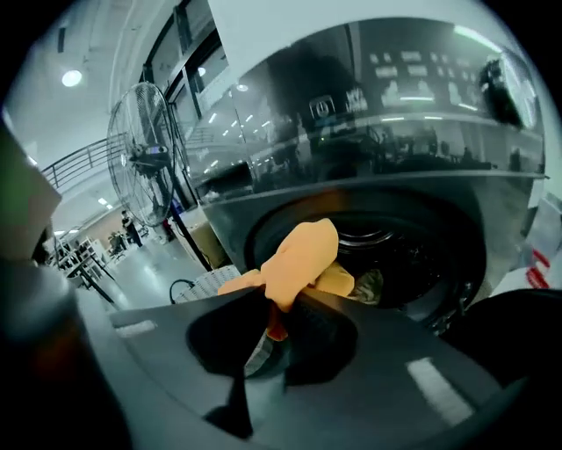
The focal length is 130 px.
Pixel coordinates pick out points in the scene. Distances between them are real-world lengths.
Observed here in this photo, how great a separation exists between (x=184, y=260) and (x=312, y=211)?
1.994m

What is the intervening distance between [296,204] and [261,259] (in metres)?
0.152

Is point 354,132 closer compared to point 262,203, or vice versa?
point 354,132

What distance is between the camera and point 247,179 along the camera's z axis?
15.9 centimetres

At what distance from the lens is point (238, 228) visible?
226 mm

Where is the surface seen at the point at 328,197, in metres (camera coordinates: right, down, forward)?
(0.047, -0.022, 0.118)

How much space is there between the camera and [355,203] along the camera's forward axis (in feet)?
0.358

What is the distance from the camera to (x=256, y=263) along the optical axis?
266 mm

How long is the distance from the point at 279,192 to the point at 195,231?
1051mm

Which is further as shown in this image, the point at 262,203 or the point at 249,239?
the point at 249,239

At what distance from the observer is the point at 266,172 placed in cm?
13.9

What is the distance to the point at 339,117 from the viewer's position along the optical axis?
7.8 centimetres

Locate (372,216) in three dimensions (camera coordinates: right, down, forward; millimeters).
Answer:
(89, -4, 108)

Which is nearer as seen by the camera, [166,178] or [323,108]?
[323,108]

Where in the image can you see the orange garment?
[299,256]

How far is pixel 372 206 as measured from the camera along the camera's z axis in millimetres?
103

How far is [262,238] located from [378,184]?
0.543 feet

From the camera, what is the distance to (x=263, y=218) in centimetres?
17.8
